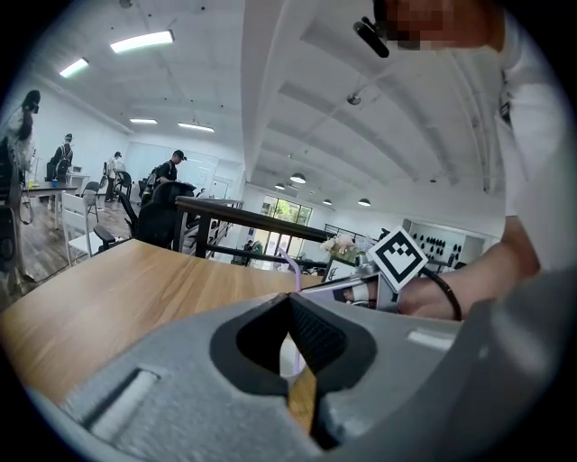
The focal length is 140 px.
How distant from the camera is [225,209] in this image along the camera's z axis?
2.251 ft

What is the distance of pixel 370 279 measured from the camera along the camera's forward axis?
16.3 cm

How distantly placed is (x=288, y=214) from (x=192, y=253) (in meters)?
5.099

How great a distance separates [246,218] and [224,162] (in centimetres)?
523.9

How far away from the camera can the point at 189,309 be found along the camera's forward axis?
29.4 centimetres

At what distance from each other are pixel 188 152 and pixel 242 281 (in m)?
5.990

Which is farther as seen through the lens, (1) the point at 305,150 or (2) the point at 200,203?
(1) the point at 305,150

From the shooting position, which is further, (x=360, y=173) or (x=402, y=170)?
(x=360, y=173)

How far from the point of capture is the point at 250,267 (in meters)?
0.669

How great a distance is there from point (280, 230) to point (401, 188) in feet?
22.892

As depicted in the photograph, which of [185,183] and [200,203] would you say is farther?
[185,183]

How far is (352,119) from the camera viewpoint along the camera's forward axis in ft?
9.107

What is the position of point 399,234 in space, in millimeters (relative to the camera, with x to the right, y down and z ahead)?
(154, 8, 157)

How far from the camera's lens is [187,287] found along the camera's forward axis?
14.67 inches

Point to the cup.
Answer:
(290, 355)

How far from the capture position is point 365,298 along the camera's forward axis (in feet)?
0.537

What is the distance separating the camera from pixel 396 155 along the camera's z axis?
3.451 m

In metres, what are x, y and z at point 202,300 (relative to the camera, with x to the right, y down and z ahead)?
(-0.264, 0.220, 0.349)
